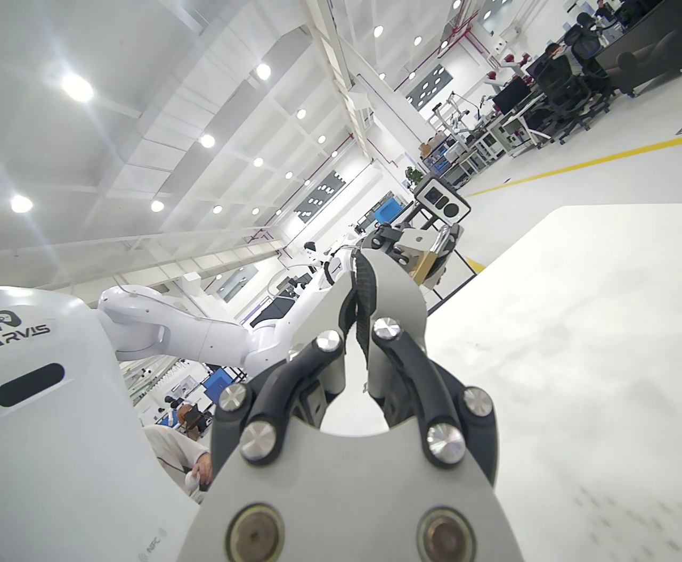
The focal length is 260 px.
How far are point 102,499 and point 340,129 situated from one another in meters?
7.001

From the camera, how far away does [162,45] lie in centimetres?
227.1

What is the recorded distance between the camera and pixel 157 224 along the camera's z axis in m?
4.167

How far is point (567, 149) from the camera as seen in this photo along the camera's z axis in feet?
10.329

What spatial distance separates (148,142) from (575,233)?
399.9cm

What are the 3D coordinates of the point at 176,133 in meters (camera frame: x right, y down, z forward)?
(-2.179, -1.741, 3.024)

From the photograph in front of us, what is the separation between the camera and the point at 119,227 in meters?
3.575

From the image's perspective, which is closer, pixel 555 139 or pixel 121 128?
pixel 121 128

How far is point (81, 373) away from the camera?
29.0cm

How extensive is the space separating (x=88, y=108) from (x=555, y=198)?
4717 mm

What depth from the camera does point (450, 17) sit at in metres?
5.306

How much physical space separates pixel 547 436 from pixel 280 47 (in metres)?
4.325

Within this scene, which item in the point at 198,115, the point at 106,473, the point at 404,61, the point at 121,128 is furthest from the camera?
the point at 404,61

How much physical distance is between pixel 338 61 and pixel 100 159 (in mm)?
3508

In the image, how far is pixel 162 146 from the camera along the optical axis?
3041 mm

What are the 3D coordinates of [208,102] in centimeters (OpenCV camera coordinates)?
(-175.8, -210.9, 300.2)

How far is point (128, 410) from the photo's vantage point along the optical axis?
0.330 m

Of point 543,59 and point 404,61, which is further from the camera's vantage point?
point 404,61

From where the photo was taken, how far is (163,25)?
2.139 meters

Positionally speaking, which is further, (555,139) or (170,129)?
(555,139)

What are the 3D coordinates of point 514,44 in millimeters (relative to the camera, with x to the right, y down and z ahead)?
(3691, -5076, 5275)

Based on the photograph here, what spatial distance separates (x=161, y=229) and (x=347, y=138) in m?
4.706

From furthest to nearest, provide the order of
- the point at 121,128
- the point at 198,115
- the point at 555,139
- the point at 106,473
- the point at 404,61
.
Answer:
the point at 404,61, the point at 555,139, the point at 198,115, the point at 121,128, the point at 106,473
